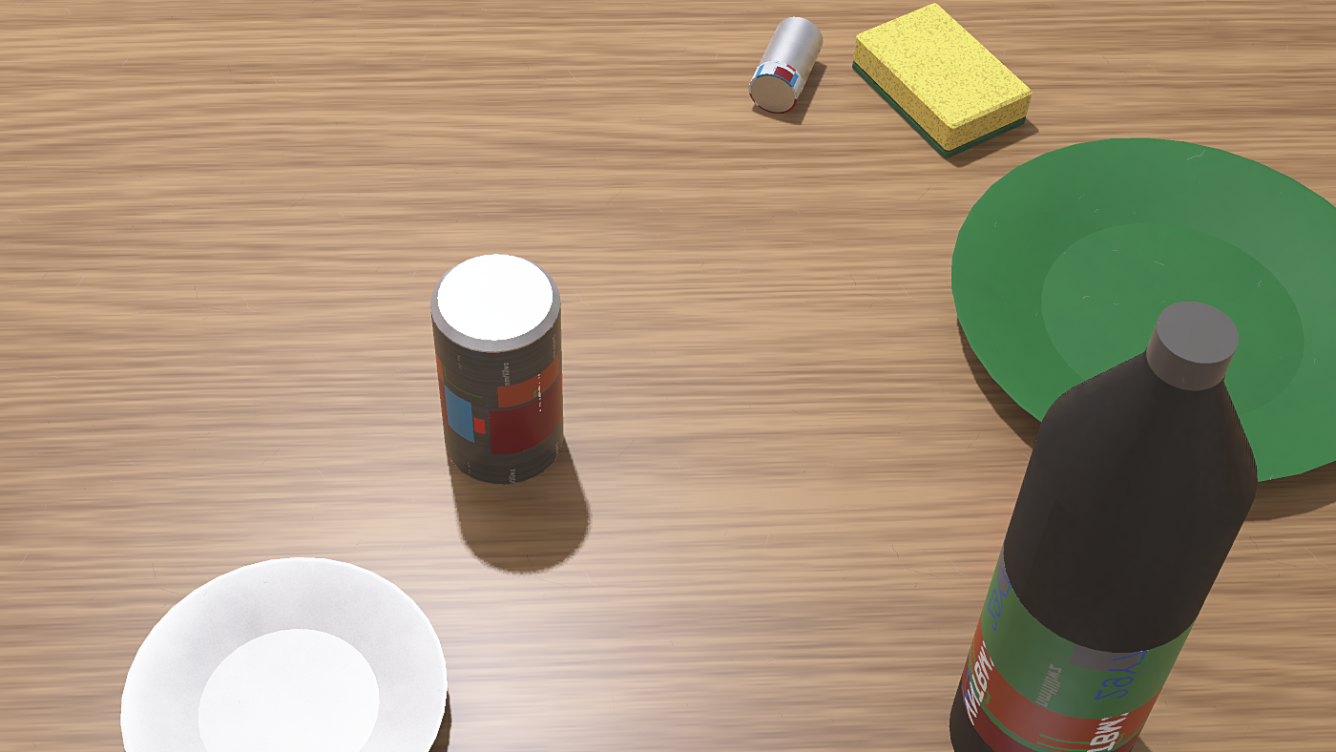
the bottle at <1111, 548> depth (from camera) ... 0.705 m
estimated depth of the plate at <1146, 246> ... 1.116 m
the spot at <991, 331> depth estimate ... 1.052 m
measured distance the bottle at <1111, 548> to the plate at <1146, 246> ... 0.453 m
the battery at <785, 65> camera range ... 1.169 m
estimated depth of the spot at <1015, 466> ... 1.012 m
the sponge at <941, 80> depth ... 1.169 m
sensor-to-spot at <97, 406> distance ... 1.018 m
